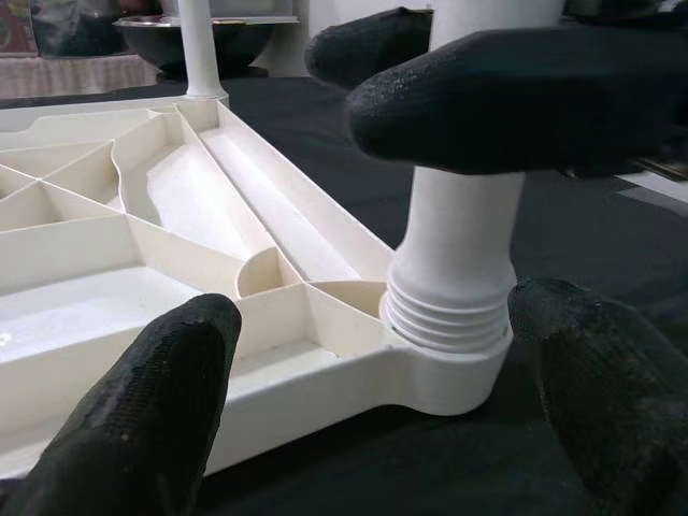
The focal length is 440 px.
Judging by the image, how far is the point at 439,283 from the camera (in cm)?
16.7

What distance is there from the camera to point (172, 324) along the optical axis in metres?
0.078

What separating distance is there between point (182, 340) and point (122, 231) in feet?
0.740

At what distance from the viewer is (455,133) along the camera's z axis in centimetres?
8.8

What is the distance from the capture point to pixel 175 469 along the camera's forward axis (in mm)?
64

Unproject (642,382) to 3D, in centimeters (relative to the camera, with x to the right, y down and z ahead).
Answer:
(4.2, 1.8, 6.2)

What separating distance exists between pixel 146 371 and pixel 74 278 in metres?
0.245

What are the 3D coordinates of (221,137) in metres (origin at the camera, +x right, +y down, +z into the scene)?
(-0.160, -0.147, 0.533)

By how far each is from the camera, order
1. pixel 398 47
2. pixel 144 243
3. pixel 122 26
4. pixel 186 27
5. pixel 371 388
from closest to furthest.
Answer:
pixel 398 47, pixel 371 388, pixel 144 243, pixel 186 27, pixel 122 26

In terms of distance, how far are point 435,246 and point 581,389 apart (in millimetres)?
95

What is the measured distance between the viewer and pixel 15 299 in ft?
0.833

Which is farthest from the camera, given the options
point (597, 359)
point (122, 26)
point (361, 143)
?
point (122, 26)

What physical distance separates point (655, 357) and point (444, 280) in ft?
0.334

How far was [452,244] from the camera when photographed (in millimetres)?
160

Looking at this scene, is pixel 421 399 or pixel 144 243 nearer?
pixel 421 399

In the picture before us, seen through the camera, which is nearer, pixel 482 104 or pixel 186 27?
pixel 482 104

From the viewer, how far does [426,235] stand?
0.540 ft

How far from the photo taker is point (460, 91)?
0.082m

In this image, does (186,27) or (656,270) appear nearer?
(656,270)

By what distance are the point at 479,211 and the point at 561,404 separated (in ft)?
0.283

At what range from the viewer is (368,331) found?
0.638 ft

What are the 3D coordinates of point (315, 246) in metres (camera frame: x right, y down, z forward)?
(-0.025, -0.007, 0.297)
